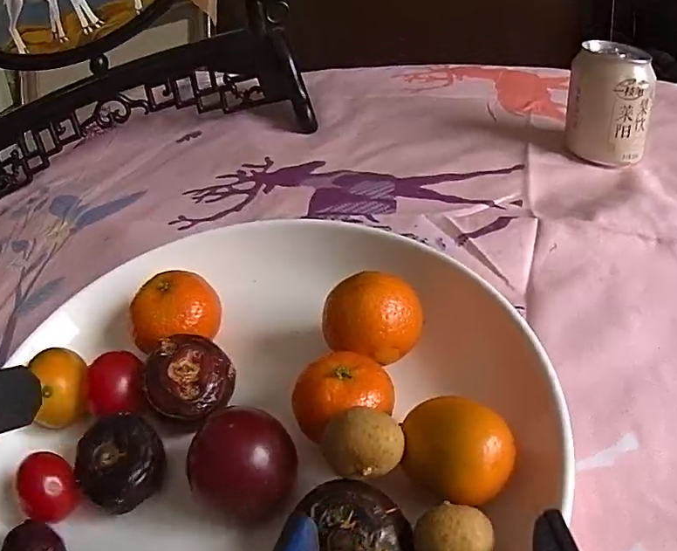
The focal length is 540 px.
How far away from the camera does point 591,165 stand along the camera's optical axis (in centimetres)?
36.2

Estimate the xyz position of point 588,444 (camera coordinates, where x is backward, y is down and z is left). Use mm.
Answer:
(-182, 63, -96)

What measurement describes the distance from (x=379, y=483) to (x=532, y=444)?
0.053 metres

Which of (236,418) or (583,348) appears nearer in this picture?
(236,418)

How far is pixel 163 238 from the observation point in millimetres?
342

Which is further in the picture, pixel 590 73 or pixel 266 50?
pixel 266 50

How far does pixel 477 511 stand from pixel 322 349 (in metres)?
0.113

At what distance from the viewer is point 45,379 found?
0.683ft

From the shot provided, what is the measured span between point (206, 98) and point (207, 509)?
0.432m

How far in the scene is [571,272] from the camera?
26.1 centimetres

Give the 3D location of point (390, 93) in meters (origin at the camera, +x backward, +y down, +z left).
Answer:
(-0.524, -0.186, -0.046)

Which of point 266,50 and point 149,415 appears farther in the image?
point 266,50

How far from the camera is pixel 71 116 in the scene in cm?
48.4

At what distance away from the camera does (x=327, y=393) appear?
0.183 meters

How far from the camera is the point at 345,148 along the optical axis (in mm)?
426

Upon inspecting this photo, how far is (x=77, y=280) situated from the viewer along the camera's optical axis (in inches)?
13.10

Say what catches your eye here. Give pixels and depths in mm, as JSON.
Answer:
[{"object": "drink can", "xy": [611, 100], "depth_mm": 334}, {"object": "white plate", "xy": [103, 289], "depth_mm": 264}, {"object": "smooth purple plum", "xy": [243, 462], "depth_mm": 163}]

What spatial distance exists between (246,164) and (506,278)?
0.801 ft
